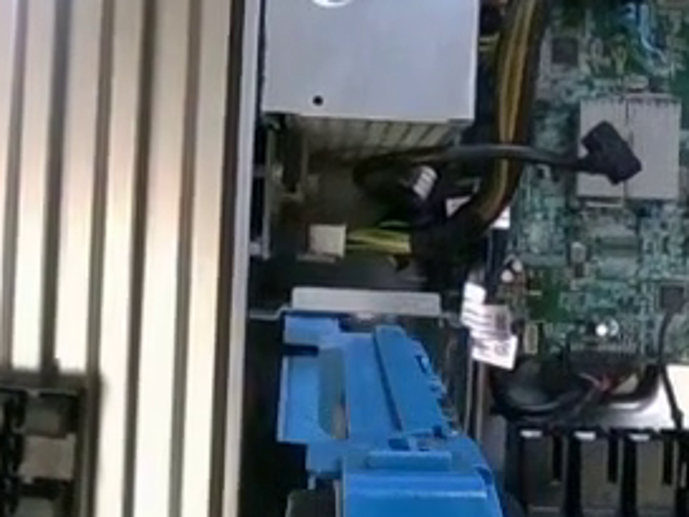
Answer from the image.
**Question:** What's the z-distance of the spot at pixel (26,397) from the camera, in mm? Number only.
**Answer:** 436

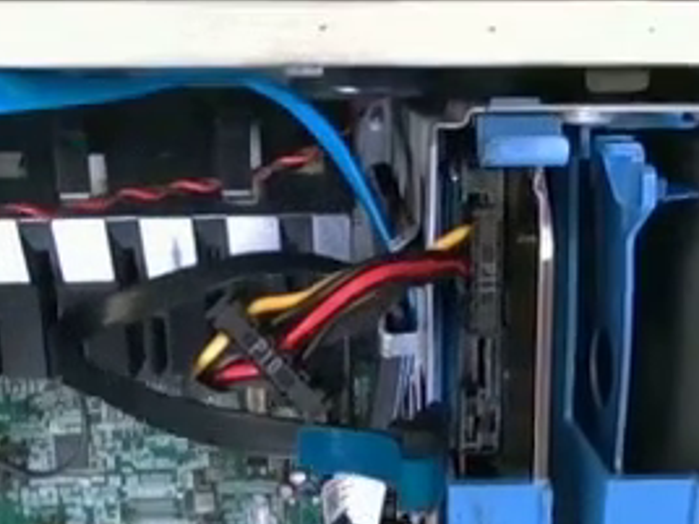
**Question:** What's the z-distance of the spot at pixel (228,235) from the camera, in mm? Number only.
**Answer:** 257

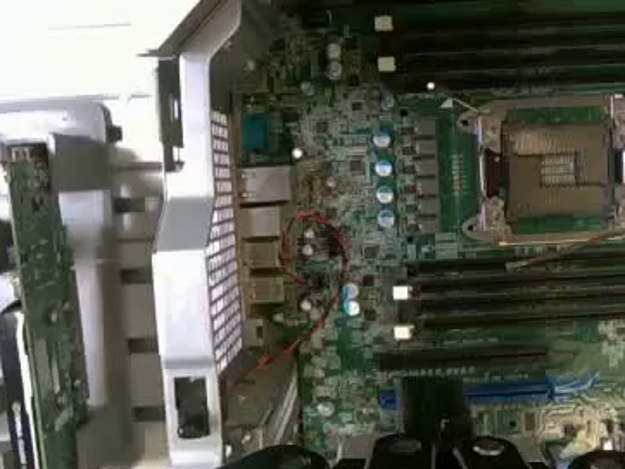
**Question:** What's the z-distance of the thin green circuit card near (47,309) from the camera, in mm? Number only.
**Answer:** 333

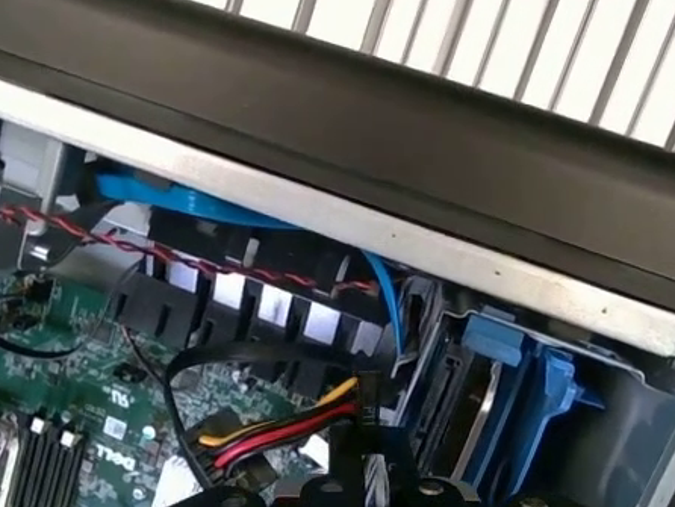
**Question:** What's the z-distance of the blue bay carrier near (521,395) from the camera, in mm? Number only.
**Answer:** 218

